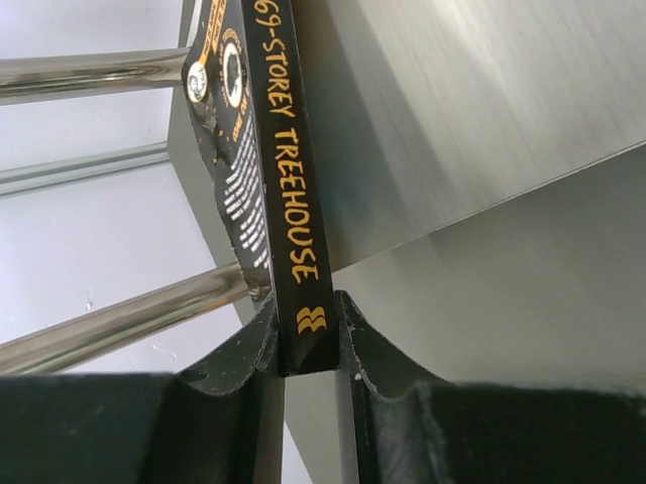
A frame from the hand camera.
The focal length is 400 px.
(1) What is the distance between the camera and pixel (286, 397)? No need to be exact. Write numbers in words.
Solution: Ninety-three millimetres
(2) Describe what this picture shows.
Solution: A gripper's dark jaws are at the end of a black book with yellow spine lettering, next to a grey metal surface and shiny metal bars.
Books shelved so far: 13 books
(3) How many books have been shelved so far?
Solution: So far, 13 books have been shelved.
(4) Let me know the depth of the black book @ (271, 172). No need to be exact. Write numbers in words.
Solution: One hundred twenty-four millimetres
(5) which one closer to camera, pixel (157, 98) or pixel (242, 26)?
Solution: Pixel (242, 26)
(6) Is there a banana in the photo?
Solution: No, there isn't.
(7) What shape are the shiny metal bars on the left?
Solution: Long and cylindrical.
